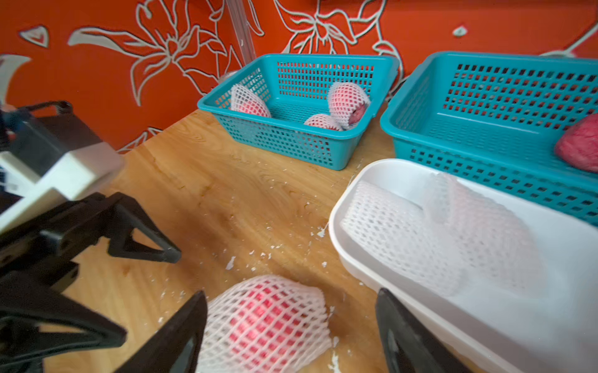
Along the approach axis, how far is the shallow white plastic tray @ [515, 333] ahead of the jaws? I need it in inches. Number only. 2.4
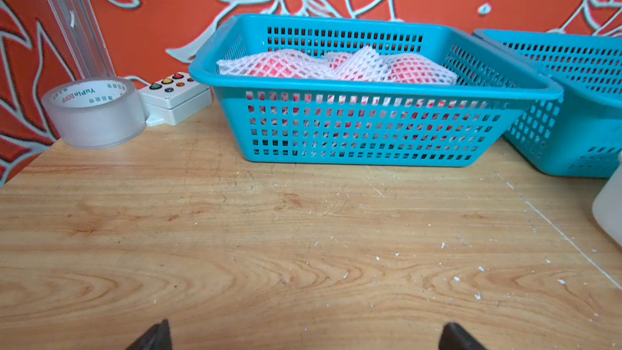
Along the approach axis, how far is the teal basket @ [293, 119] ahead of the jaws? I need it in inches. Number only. 8.0
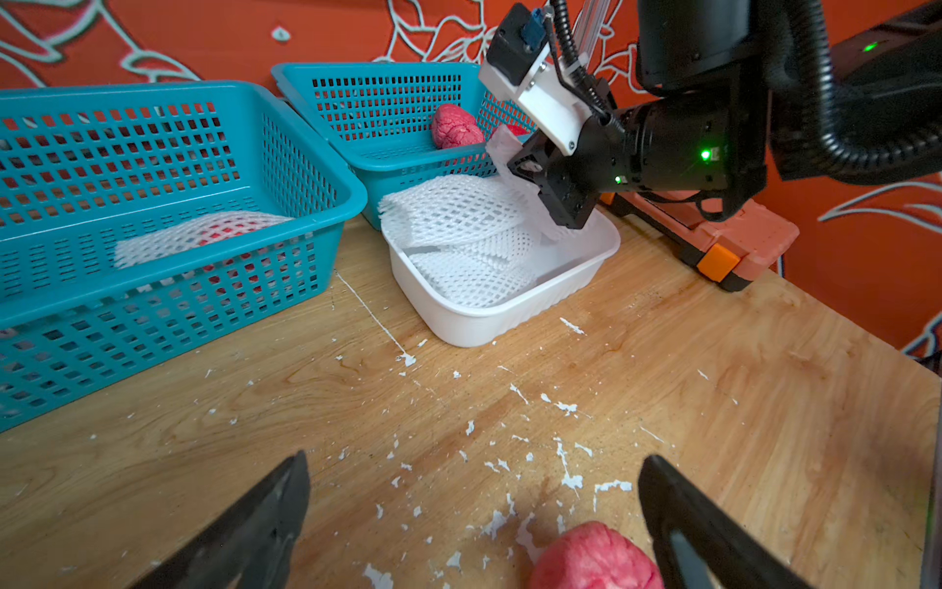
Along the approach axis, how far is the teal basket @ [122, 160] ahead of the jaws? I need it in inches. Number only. 11.0
